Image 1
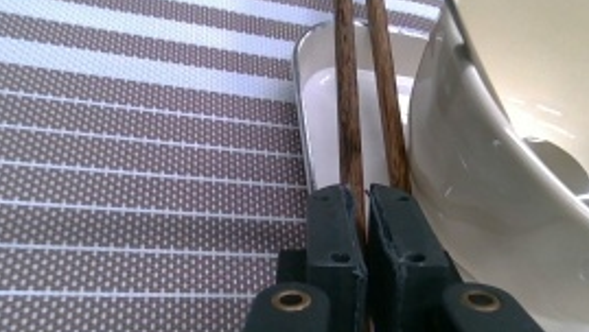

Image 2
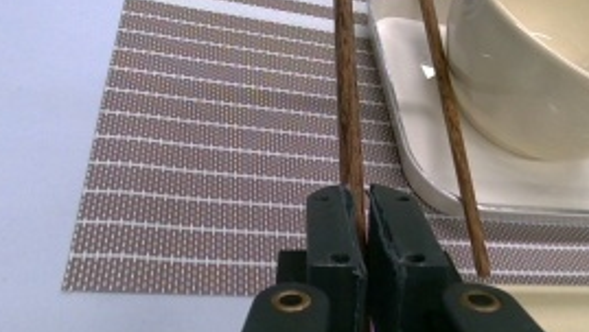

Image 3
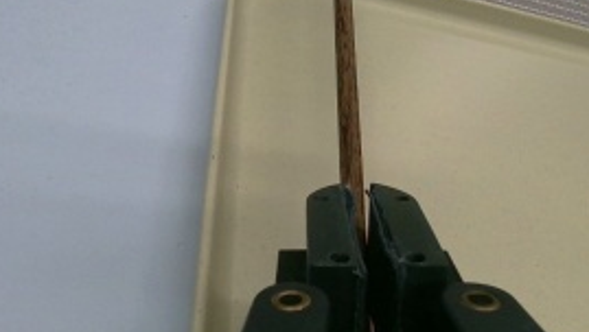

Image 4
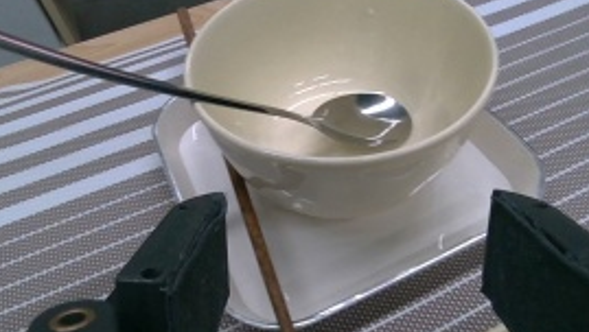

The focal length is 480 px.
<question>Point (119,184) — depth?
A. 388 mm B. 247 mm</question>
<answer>B</answer>
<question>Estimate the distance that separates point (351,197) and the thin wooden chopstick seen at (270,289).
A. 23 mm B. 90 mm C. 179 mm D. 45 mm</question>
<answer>D</answer>
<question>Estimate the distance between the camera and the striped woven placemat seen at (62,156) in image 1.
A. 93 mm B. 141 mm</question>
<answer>B</answer>
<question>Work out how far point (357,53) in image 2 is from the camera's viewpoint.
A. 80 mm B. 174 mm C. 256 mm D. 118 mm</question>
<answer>C</answer>
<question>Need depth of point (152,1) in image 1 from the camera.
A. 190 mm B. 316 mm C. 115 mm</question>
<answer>A</answer>
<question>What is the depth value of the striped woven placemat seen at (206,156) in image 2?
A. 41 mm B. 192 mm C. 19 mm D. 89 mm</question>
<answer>B</answer>
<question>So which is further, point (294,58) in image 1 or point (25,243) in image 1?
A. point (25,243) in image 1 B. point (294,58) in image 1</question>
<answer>B</answer>
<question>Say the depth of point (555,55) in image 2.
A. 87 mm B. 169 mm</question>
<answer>B</answer>
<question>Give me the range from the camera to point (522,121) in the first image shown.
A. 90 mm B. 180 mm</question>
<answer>B</answer>
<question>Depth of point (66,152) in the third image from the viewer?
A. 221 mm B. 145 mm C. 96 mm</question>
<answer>B</answer>
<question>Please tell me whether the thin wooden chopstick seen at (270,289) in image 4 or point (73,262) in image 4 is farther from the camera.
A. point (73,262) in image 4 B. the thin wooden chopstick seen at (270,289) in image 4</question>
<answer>A</answer>
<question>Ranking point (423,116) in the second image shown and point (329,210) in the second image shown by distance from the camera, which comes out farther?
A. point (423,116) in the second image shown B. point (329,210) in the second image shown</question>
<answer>A</answer>
